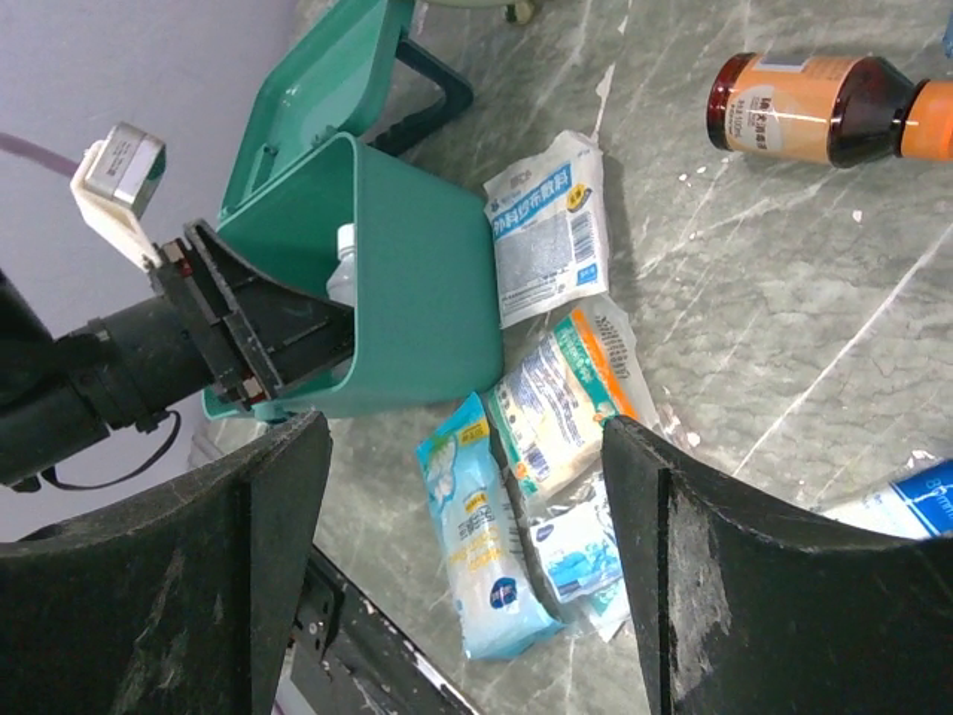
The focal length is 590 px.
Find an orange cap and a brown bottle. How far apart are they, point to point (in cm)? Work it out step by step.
Orange cap: pixel (928, 133), depth ≈ 22.3 cm
Brown bottle: pixel (845, 112), depth ≈ 23.5 cm
Offset in the image plane ≈ 2.8 cm
Depth offset = 23.5 − 22.3 = 1.2 cm
Total distance = √(offset in the image plane² + depth offset²) = √(2.8² + 1.2²) = 3.0 cm
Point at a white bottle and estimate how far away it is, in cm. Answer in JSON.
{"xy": [338, 279], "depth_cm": 37.8}
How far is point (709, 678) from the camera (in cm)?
8.0
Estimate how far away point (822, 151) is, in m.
0.249
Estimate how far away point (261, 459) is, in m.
0.109
